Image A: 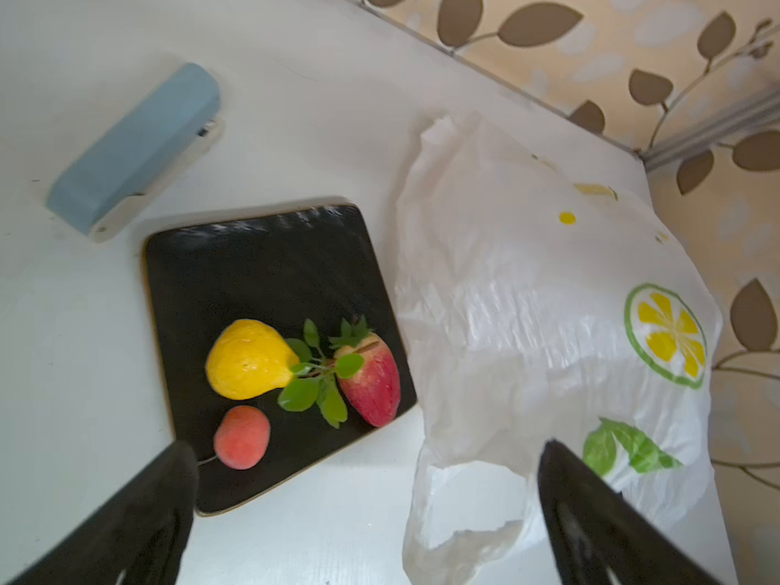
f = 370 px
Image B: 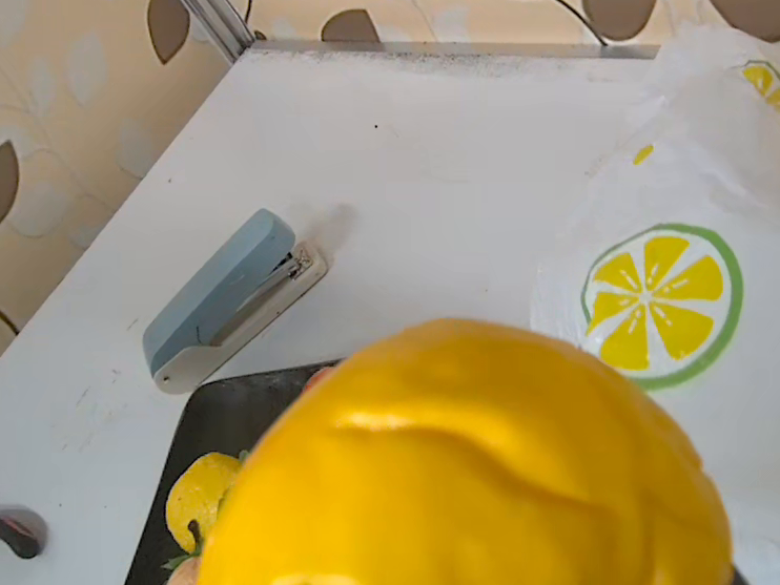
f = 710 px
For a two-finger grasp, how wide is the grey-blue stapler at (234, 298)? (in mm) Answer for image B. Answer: 66
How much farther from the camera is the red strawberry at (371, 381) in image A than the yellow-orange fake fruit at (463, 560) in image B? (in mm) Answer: 240
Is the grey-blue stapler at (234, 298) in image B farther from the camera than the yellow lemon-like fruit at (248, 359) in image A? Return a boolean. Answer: true
